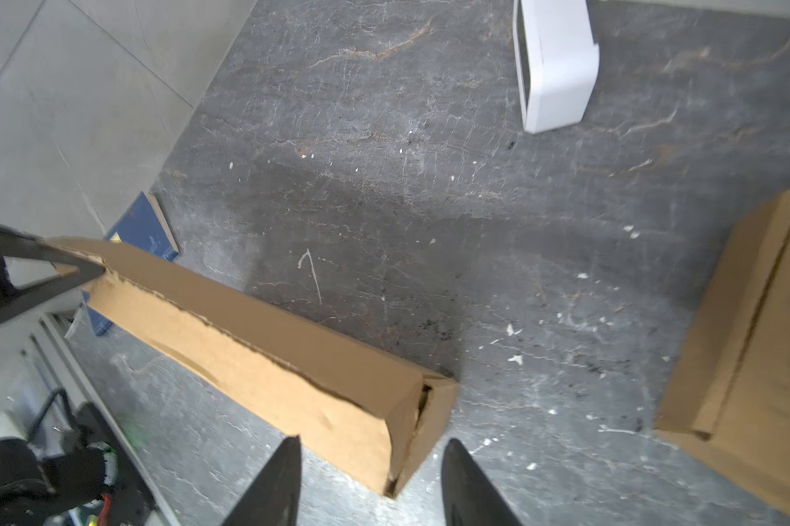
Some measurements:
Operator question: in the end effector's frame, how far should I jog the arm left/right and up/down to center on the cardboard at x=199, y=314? 106 mm to the left / 21 mm down
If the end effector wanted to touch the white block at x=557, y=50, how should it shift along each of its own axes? 153 mm to the right / 127 mm up / 232 mm forward
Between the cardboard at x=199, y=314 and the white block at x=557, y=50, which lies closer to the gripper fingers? cardboard
